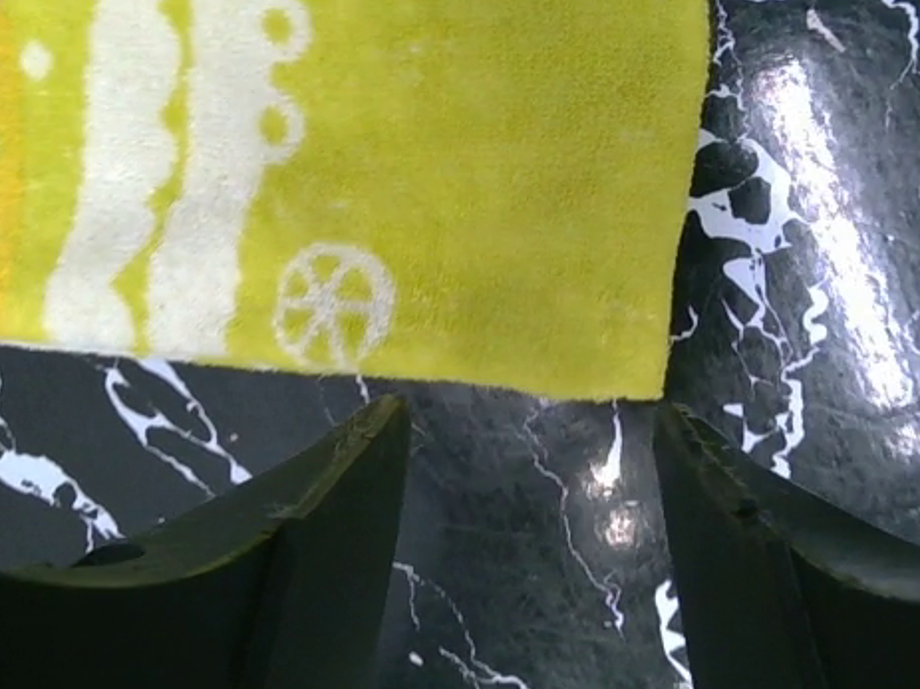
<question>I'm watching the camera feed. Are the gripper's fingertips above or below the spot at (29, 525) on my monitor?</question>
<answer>above</answer>
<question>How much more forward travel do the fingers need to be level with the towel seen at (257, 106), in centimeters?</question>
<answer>6.7</answer>
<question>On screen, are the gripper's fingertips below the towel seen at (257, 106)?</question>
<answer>yes</answer>
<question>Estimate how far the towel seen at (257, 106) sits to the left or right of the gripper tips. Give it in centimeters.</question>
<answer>6.2 left</answer>
